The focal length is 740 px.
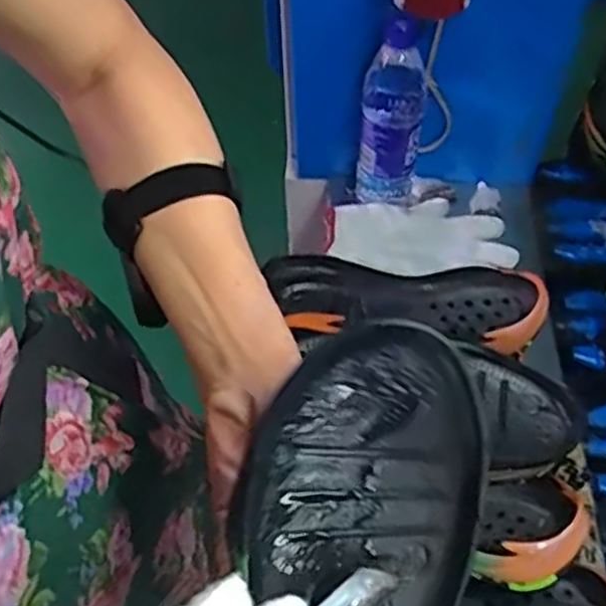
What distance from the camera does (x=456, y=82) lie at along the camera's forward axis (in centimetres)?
78.9

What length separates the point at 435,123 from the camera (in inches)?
31.22

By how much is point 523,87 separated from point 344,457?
58.1 centimetres

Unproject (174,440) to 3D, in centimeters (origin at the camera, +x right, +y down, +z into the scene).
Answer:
(-8.5, 9.1, 49.7)

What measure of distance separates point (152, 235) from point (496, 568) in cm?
33.1

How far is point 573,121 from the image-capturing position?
2.800 feet

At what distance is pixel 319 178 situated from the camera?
87.5 centimetres

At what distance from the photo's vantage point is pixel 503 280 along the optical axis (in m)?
0.67

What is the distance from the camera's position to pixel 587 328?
761mm

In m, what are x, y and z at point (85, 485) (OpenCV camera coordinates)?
(-0.117, 0.099, 0.409)

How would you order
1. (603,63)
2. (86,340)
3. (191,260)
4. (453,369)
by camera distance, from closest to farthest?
1. (453,369)
2. (191,260)
3. (86,340)
4. (603,63)

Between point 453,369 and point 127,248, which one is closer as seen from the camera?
point 453,369

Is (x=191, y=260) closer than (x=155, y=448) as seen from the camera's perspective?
Yes

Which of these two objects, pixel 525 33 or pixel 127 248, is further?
pixel 525 33

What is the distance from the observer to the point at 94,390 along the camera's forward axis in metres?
0.43

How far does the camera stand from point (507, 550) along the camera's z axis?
0.51 m

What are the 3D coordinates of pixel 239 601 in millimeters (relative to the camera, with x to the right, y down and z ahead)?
(-20, 97, 244)

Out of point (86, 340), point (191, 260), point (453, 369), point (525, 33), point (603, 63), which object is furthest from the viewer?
point (603, 63)

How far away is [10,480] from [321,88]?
54.6 centimetres

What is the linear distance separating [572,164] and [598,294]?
20.1 cm

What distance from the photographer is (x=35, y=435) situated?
1.230 feet

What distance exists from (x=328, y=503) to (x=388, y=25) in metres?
0.49

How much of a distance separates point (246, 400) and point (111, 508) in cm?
12.9
